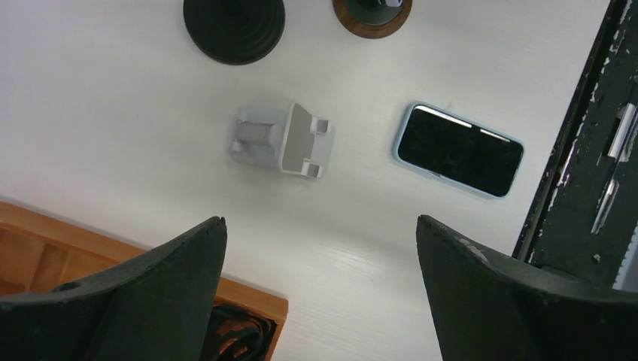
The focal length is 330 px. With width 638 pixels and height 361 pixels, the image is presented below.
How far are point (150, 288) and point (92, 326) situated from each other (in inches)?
0.80

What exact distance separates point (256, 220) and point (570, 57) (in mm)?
431

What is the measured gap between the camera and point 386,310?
1.298 feet

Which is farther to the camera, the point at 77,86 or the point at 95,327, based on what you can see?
the point at 77,86

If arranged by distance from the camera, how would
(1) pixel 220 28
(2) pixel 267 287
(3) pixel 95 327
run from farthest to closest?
1. (2) pixel 267 287
2. (1) pixel 220 28
3. (3) pixel 95 327

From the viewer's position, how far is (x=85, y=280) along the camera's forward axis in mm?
78

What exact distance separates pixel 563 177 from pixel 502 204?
0.08 meters

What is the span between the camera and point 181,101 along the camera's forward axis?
372 millimetres

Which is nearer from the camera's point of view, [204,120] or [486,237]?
[204,120]

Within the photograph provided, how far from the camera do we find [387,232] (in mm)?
391

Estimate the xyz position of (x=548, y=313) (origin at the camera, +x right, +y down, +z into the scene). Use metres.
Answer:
(0.043, 0.025, 0.061)

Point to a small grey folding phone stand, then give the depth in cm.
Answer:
(284, 140), 27.8 cm

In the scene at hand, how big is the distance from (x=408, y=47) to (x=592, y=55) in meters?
0.23

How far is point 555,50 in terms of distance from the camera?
0.39 m

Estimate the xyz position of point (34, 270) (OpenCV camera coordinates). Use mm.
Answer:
(-293, 90, 326)

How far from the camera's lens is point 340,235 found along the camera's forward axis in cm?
38.8

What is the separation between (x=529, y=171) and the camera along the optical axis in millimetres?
399

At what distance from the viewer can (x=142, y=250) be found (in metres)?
0.37
